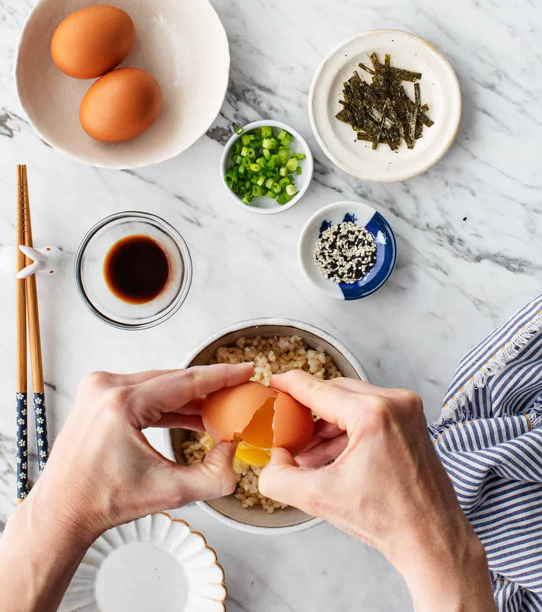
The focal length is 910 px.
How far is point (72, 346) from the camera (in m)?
0.627
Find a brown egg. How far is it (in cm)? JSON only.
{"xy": [258, 417], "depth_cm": 51.7}
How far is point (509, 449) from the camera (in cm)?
55.1
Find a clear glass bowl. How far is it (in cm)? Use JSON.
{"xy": [97, 281], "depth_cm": 61.5}
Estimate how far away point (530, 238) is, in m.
0.631
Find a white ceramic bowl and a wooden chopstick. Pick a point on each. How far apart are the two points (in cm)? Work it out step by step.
White ceramic bowl: pixel (202, 358), depth ≈ 56.8 cm
Wooden chopstick: pixel (20, 345), depth ≈ 61.4 cm
Offset across the image ≈ 12.7 cm
Depth offset = 61.4 − 56.8 = 4.6 cm
Straight-line distance = √(offset across the image² + depth offset²) = √(12.7² + 4.6²) = 13.5 cm
